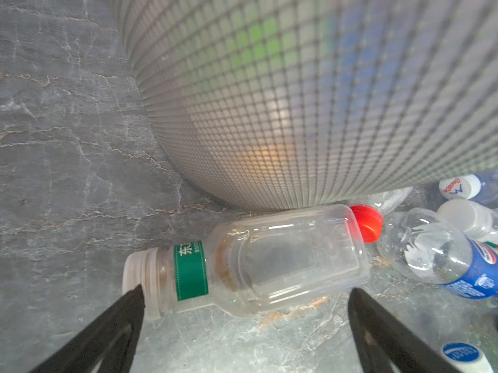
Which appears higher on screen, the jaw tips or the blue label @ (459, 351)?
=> the jaw tips
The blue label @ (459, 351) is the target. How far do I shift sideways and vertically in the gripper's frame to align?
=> right 7.9 inches, down 4.9 inches
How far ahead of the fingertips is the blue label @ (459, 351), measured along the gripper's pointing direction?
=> 1.7 inches
